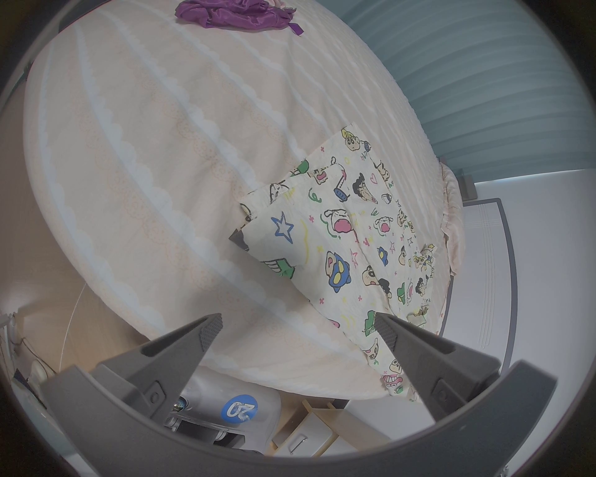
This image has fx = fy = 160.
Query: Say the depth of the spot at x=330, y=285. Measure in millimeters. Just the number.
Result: 174
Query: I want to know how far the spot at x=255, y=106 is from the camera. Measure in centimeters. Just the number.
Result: 16
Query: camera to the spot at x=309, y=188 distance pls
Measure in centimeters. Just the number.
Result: 18
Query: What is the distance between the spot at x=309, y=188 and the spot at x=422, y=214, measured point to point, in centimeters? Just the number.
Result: 47
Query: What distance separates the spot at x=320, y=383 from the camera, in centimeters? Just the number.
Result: 18
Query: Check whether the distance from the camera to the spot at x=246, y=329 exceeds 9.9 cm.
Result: yes
